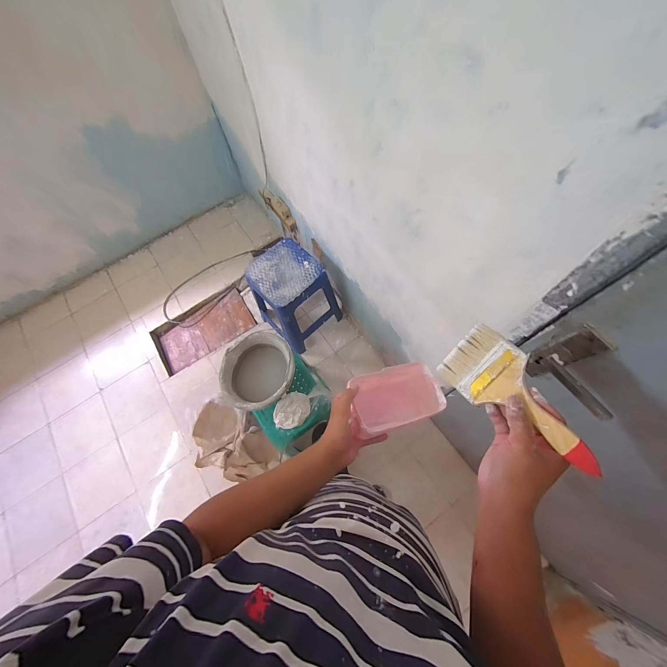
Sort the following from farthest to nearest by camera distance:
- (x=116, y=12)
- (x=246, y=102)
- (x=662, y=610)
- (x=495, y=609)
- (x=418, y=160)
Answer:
(x=116, y=12) > (x=246, y=102) > (x=662, y=610) > (x=418, y=160) > (x=495, y=609)

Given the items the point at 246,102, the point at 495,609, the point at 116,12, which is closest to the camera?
the point at 495,609

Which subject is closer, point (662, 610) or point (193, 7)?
point (662, 610)

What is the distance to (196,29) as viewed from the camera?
1228mm

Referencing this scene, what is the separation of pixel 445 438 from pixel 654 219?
1251 millimetres

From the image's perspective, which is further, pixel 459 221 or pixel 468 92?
pixel 459 221

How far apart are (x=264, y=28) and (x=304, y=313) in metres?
1.194

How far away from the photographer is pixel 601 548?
0.863 m

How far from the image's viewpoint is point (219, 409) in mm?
1289

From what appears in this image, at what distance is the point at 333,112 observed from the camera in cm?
68.7

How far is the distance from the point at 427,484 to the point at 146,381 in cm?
157.9

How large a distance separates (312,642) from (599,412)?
20.29 inches

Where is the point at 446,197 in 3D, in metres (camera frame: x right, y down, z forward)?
(0.215, -0.259, 0.551)

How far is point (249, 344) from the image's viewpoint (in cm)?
101.4

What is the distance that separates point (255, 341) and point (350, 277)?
0.517 meters

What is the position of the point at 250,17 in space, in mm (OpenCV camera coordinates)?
(-223, -848, 777)

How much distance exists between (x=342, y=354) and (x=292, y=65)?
121.0cm

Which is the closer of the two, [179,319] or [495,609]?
[495,609]

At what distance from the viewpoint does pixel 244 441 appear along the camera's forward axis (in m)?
1.117

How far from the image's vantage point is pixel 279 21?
2.238 ft

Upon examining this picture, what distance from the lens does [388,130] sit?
1.903ft

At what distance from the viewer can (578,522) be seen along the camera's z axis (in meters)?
0.920

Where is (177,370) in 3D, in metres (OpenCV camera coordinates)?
(-0.892, 0.212, 1.655)
